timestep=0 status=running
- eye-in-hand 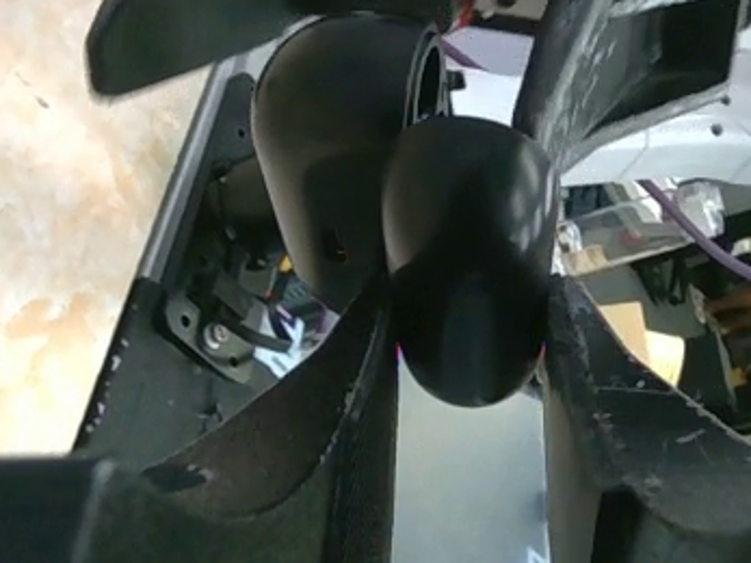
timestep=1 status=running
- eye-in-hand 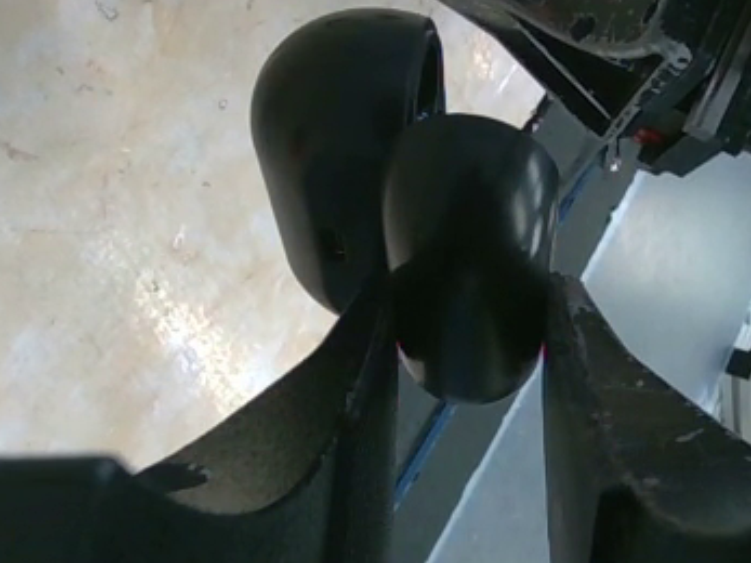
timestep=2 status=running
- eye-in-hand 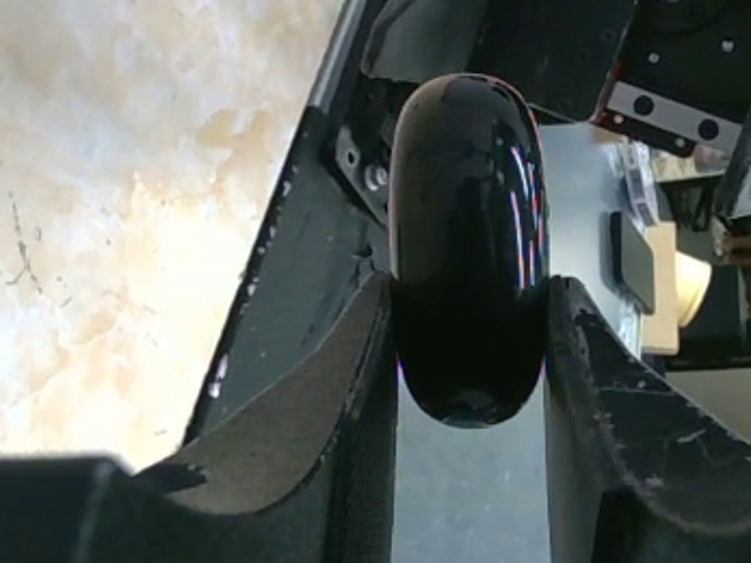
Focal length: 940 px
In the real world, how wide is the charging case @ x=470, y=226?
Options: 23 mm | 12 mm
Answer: 23 mm
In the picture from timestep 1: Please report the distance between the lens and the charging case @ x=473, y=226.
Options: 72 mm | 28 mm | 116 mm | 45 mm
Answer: 116 mm
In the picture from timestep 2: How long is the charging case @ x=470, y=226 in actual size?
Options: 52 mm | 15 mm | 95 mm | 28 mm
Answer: 52 mm
